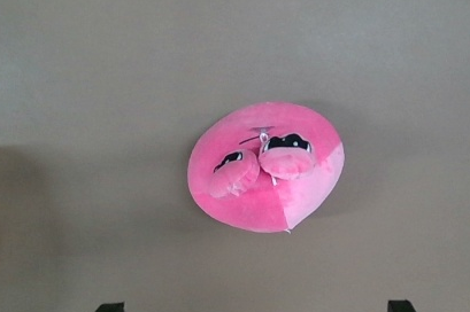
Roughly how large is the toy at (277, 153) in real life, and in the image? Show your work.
Physical size ~ 17.2 cm
Endpoints: (214, 217), (318, 113)
Apparent size = sqrt((318 - 214)**2 + (217 - 113)**2) = 147 px
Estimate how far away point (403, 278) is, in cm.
63.7
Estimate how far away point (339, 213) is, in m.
0.624
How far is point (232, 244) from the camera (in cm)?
63.0
